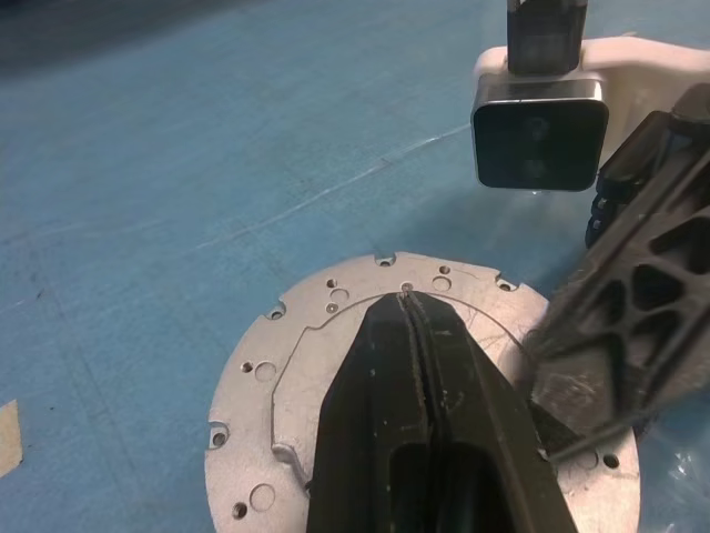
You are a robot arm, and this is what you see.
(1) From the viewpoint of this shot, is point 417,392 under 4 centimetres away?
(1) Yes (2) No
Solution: 2
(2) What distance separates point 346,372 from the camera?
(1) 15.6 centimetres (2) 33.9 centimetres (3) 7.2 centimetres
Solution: 3
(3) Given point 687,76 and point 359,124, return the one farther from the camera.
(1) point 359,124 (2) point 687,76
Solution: 1
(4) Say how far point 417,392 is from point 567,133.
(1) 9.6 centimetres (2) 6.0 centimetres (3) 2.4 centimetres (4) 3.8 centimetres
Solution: 1
